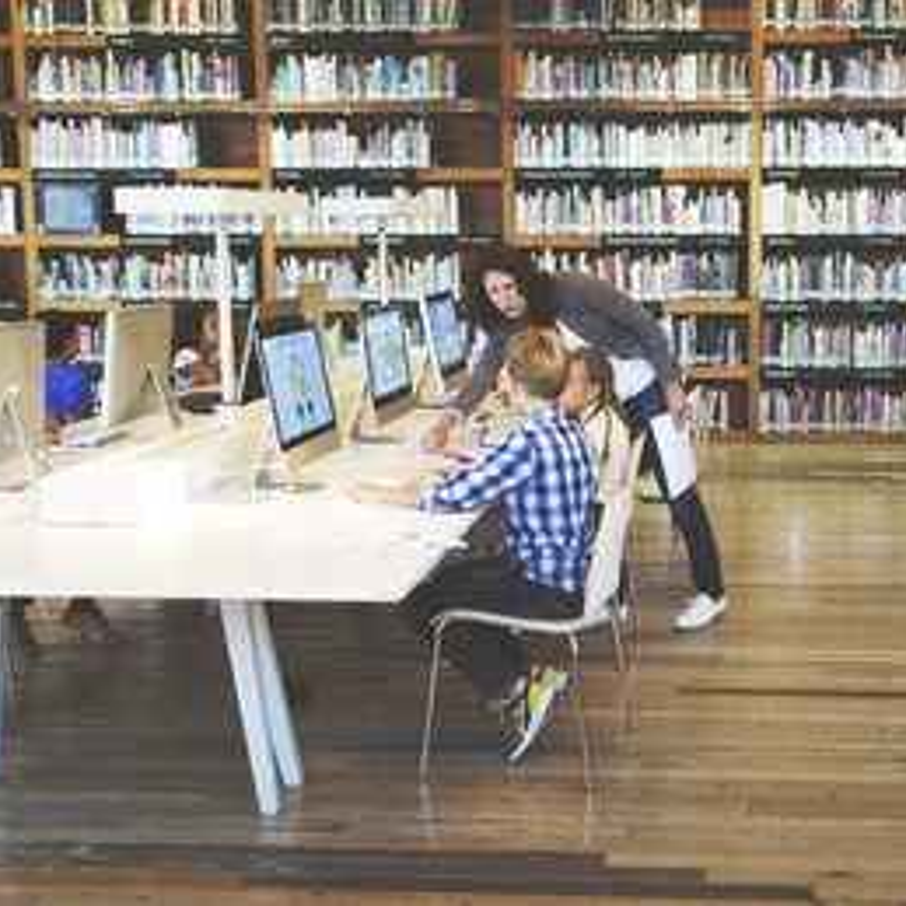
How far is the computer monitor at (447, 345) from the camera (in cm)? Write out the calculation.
Opposite edges: (432, 294), (444, 388)
Real size ≈ 36.5 cm
Size in the image = √((444 − 432)² + (388 − 294)²) = 95 px
Focal length ≈ 1660 px
Depth = focal length × real size ÷ size in the image = 1660 × 36.5 ÷ 95 = 637.8 cm
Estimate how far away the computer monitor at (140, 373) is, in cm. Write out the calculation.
Opposite edges: (137, 305), (130, 422)
Real size ≈ 34.7 cm
Size in the image = √((137 − 130)² + (422 − 305)²) = 117 px
Depth = focal length × real size ÷ size in the image = 1660 × 34.7 ÷ 117 = 492.3 cm
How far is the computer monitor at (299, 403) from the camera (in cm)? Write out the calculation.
Opposite edges: (283, 317), (313, 460)
Real size ≈ 36.8 cm
Size in the image = √((313 − 283)² + (460 − 317)²) = 146 px
Depth = focal length × real size ÷ size in the image = 1660 × 36.8 ÷ 146 = 418.4 cm
